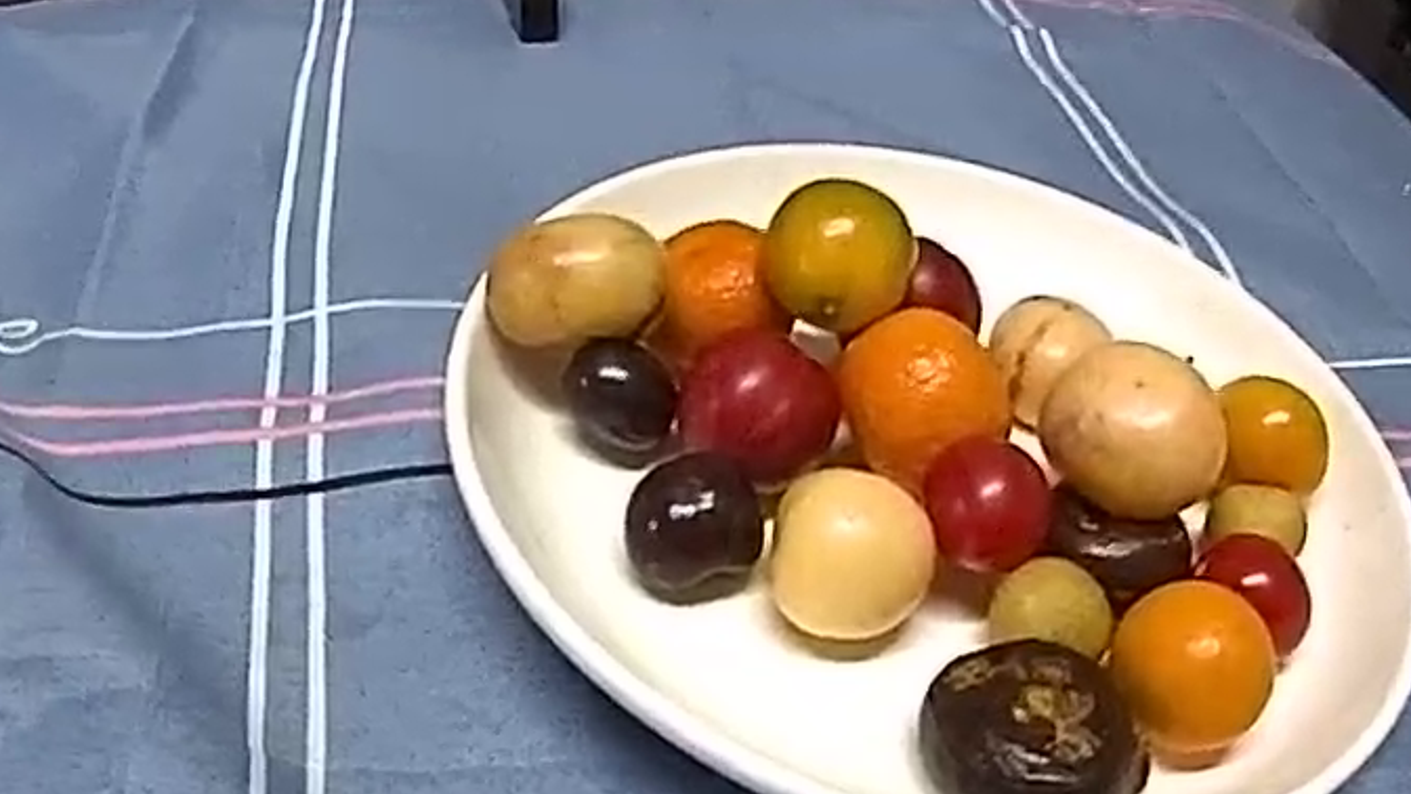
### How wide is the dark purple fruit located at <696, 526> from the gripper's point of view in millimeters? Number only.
31

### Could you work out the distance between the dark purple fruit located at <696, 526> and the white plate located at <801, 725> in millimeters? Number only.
49

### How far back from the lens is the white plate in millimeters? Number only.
268

